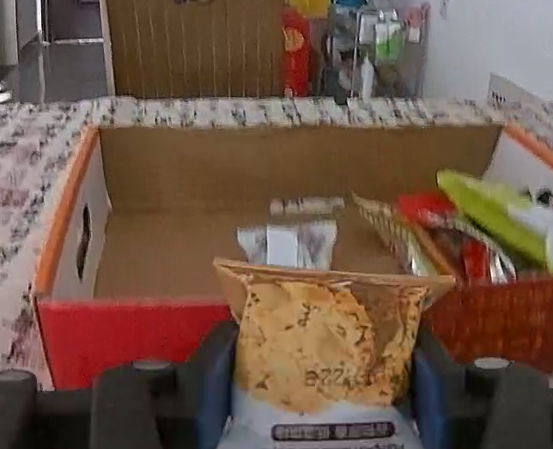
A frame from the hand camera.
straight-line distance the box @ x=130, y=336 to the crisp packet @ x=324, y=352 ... 15 centimetres
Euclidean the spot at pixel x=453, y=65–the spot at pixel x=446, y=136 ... 156 centimetres
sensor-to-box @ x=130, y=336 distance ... 27 centimetres
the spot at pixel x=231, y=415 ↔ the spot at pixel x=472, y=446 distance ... 5 centimetres
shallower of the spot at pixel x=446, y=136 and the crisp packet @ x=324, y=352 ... the crisp packet @ x=324, y=352
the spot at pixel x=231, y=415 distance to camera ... 13 centimetres
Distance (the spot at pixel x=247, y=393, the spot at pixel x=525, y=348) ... 22 centimetres
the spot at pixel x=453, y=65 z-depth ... 193 centimetres
